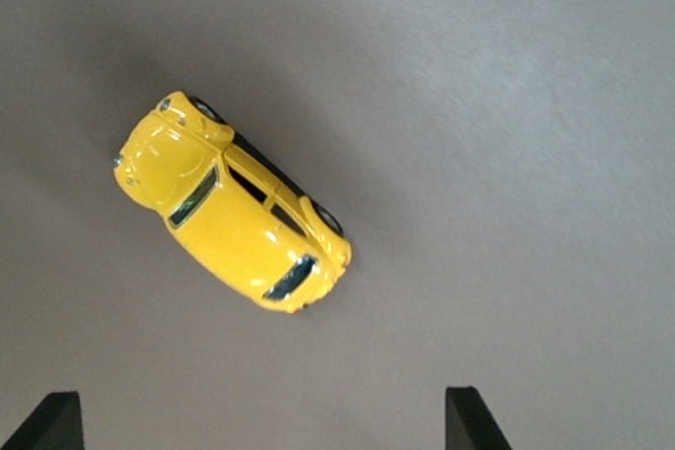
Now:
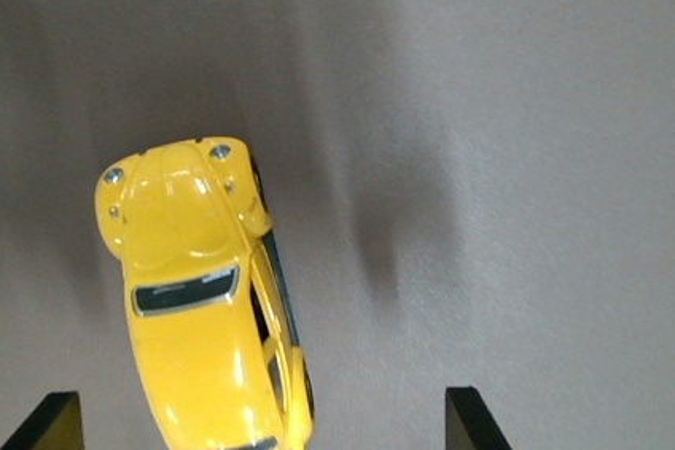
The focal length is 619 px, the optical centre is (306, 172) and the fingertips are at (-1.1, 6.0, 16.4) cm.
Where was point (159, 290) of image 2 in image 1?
[181, 208]
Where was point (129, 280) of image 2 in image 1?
[163, 214]
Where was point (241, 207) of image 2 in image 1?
[198, 129]
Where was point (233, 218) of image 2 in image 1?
[198, 139]
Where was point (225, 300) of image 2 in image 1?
[217, 187]
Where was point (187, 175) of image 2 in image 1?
[159, 132]
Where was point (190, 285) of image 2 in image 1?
[194, 194]
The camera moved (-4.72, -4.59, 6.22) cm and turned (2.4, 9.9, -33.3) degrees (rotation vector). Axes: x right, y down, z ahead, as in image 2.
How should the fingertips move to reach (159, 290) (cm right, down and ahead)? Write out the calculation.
Same point in image 1: (181, 208)
Lens distortion: small
With the camera's turn undone = (181, 208) rotated by (-2.4, -9.9, 33.3) degrees = (64, 125)
Shift in y = 125 − 290 = -165 px
Pixels from centre = 125 − 172 = -47 px
Depth = (focal length × move down − pixels from centre × move ahead) / shift = (619 × (-4.59) − (-47) × 6.22) / (-165) = (-2841.21 − (-292.34)) / (-165) = -2548.87 / (-165) = 15.4 cm
Right of the camera = (x − centre x) × depth / focal length = (159 − 306) × 15.4 / 619 = -3.7 cm
Down from the camera = (y − centre y) × depth / focal length = (290 − 172) × 15.4 / 619 = 2.9 cm
From the fingertips = (right, down, depth) − fingertips = (-3.7, 2.9, 15.4) − (-1.1, 6.0, 16.4) = (-2.6, -3.1, -1.0) cm
Would closing now pinch that exact spot? no
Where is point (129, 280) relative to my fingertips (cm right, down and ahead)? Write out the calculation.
Same point in image 1: (163, 214)
Lens distortion: small
With the camera's turn undone = (163, 214) rotated by (-2.4, -9.9, 33.3) degrees = (43, 120)
Shift in y = 120 − 280 = -160 px
Pixels from centre = 120 − 172 = -52 px
Depth = (focal length × move down − pixels from centre × move ahead) / shift = (619 × (-4.59) − (-52) × 6.22) / (-160) = (-2841.21 − (-323.44)) / (-160) = -2517.77 / (-160) = 15.7 cm
Right of the camera = (x − centre x) × depth / focal length = (129 − 306) × 15.7 / 619 = -4.5 cm
Down from the camera = (y − centre y) × depth / focal length = (280 − 172) × 15.7 / 619 = 2.7 cm
From the fingertips = (right, down, depth) − fingertips = (-4.5, 2.7, 15.7) − (-1.1, 6.0, 16.4) = (-3.4, -3.3, -0.7) cm
Would closing now pinch that exact spot? no
